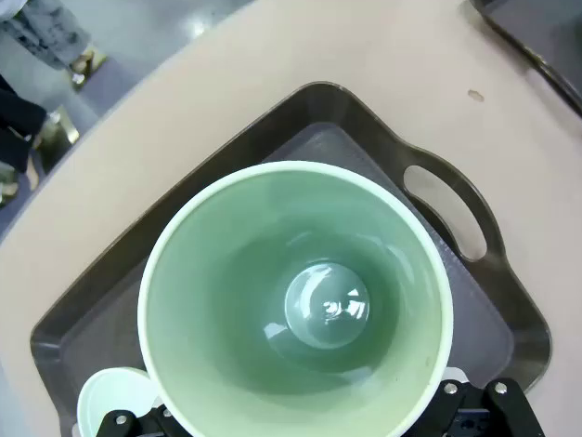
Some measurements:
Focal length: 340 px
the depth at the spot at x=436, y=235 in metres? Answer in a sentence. The depth is 0.234 meters.
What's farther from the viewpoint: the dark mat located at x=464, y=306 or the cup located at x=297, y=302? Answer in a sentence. The dark mat is the farther one.
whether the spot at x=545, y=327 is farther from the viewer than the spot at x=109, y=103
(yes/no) No.
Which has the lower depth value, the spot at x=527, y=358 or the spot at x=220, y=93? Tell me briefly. Going with the spot at x=527, y=358.
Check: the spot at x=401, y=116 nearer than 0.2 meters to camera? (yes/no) No.
